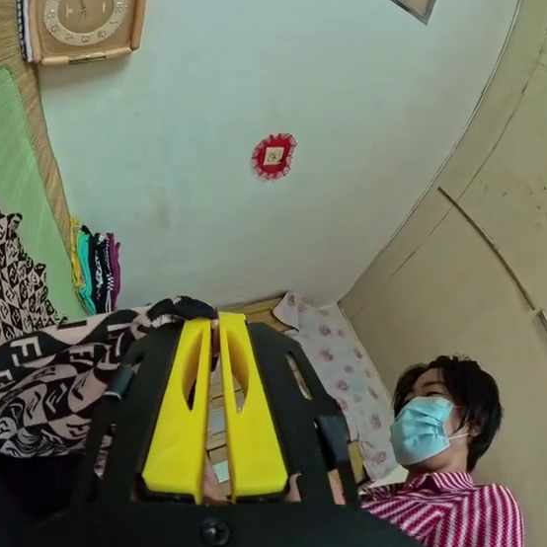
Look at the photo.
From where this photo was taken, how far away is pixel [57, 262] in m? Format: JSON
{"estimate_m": 0.80}
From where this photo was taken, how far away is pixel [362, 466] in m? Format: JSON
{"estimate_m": 1.89}
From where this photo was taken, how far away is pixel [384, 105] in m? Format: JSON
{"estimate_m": 1.56}
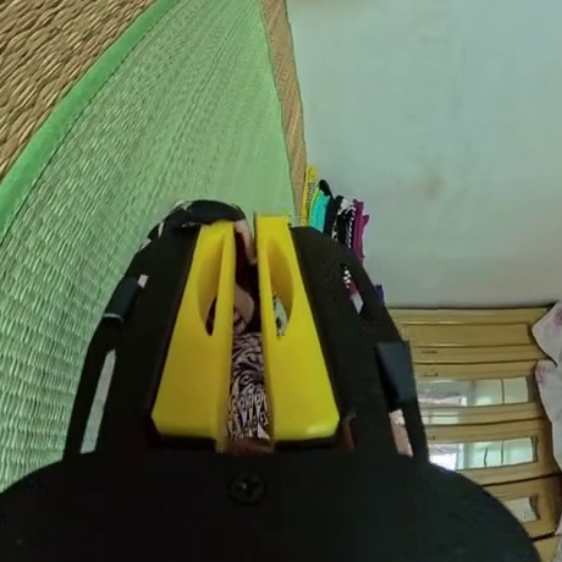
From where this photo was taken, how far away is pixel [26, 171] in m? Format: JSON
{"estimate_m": 0.12}
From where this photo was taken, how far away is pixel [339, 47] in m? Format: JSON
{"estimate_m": 0.80}
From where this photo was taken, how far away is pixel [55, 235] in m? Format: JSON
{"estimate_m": 0.14}
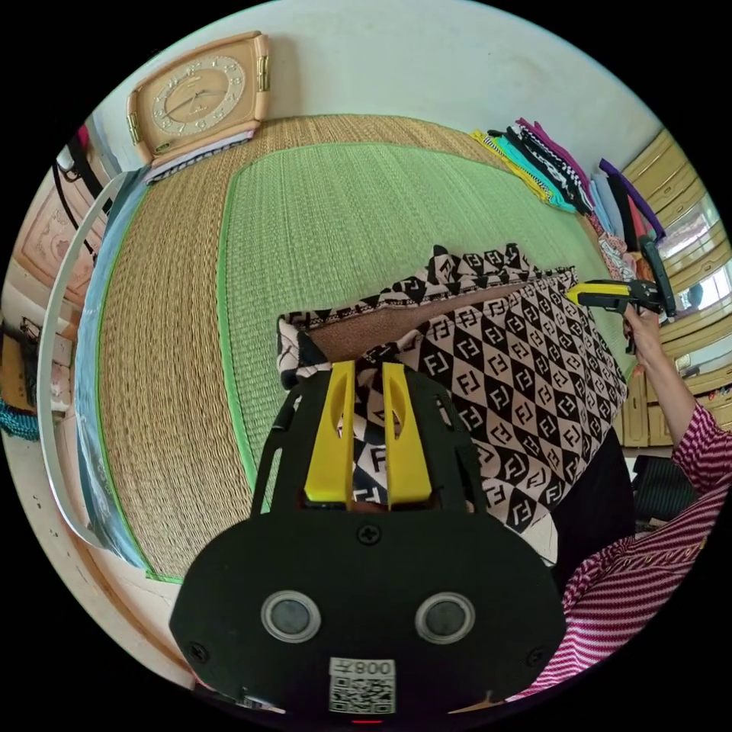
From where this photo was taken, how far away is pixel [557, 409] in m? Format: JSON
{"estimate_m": 0.24}
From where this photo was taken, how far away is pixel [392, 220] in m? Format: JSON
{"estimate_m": 0.30}
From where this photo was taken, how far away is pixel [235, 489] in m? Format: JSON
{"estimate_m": 0.19}
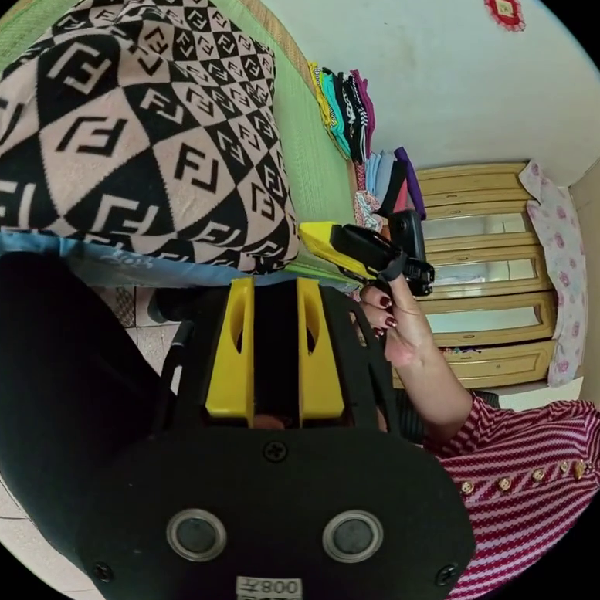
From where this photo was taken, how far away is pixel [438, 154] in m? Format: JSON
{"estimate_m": 1.31}
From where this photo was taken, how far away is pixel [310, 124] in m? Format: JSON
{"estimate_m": 0.56}
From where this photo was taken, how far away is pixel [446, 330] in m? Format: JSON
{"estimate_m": 1.55}
